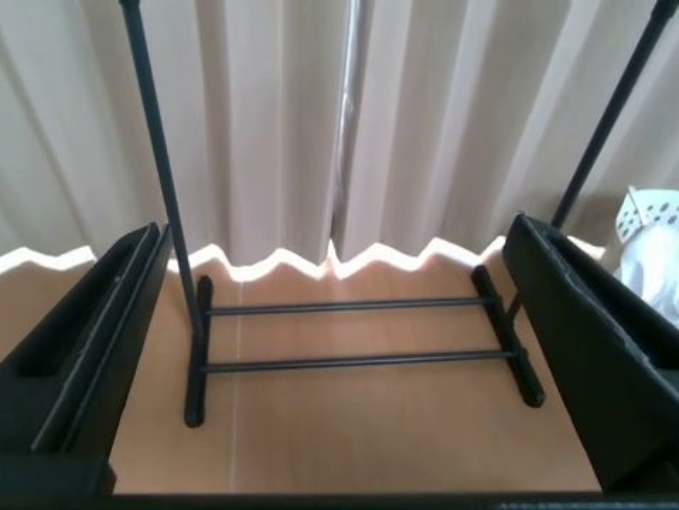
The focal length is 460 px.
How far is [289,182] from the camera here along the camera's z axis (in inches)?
45.63

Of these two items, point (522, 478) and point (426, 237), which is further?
point (426, 237)

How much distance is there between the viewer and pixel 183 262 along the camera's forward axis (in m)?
0.905

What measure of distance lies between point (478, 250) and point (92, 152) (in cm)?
105.4

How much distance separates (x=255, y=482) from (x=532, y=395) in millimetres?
632

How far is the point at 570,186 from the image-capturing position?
90.0 centimetres

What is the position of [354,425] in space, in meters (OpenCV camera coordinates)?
(0.031, 0.369, 1.006)

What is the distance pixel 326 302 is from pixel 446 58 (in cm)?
65.6

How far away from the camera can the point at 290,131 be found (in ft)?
3.491

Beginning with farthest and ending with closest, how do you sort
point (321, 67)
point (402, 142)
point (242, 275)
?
point (242, 275) → point (402, 142) → point (321, 67)

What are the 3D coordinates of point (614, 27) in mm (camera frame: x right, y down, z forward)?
(567, -470, 996)

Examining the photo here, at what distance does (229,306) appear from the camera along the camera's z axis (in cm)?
121.7

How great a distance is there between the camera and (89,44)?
2.843ft

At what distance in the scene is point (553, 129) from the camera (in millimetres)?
1170

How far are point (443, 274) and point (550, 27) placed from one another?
2.191 feet

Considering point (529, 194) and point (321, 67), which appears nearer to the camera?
point (321, 67)

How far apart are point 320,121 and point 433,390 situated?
66.0 centimetres

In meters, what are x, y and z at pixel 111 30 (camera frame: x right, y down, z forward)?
(-0.436, -0.429, 0.848)

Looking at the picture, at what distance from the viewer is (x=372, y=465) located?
3.105 ft

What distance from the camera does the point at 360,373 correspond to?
1101 millimetres

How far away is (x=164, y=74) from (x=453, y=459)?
0.987m

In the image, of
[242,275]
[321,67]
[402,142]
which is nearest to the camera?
[321,67]
